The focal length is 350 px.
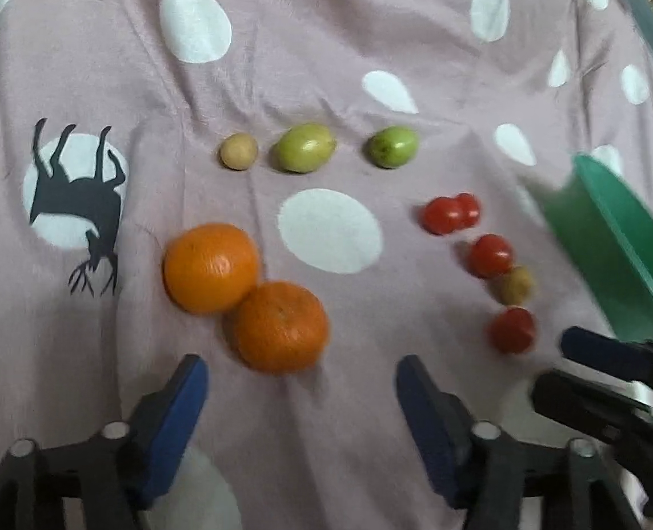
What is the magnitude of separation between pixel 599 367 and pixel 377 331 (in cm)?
12.7

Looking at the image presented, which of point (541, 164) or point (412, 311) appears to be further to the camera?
point (541, 164)

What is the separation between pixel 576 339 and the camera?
0.149 m

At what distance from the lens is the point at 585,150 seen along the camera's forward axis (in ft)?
1.351

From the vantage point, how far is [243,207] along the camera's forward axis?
0.704ft

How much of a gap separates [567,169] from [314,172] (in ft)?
1.338

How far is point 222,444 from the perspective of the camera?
12.2 centimetres

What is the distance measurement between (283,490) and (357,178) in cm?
21.6

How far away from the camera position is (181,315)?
0.484 ft

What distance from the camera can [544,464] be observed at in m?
0.065

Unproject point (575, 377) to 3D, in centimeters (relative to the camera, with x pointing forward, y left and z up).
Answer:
(10.3, -9.5, -4.1)

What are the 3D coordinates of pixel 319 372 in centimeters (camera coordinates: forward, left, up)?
(16.1, 0.3, -5.1)

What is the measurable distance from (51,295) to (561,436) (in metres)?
0.282

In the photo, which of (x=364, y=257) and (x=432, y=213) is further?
(x=432, y=213)

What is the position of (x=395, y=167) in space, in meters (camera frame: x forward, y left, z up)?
(0.276, -0.057, 0.080)

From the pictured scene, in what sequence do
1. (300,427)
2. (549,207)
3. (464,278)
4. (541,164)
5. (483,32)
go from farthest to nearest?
1. (541,164)
2. (483,32)
3. (549,207)
4. (464,278)
5. (300,427)

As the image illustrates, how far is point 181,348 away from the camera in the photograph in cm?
13.9

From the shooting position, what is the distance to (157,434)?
7.2 centimetres

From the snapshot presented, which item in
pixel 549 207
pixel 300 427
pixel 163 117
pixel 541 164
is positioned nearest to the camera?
pixel 300 427

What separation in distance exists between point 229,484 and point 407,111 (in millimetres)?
333

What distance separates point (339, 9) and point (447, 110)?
0.557ft

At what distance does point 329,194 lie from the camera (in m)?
0.242

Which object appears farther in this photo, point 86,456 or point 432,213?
point 432,213
